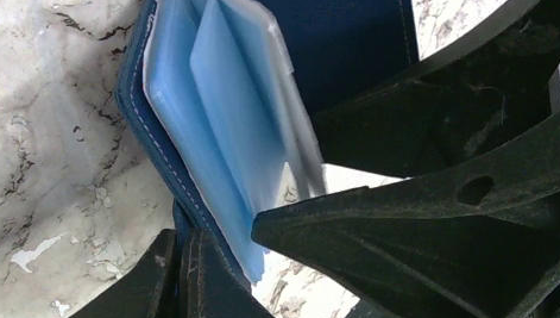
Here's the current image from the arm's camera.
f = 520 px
(1) Estimate depth: pixel [126, 39]. Answer in metres. No need to be exact.
Solution: About 0.18 metres.
(2) Give me the range from the camera to pixel [541, 83]. Answer in metres. No need to be exact.
Solution: About 0.18 metres.
(3) What is the depth value of pixel [181, 226] in metres? No need to be exact.
Solution: About 0.15 metres.
(4) How far does the camera sit from pixel [341, 248] in metres? No need to be exact.
Solution: About 0.17 metres.
(5) Say how far pixel [541, 83] is from pixel [341, 248]. Answer in metres. No need to be exact.
Solution: About 0.08 metres.
(6) How much is the distance from pixel [514, 106] to pixel [362, 70] in metres? No need to be exact.
Solution: About 0.05 metres.
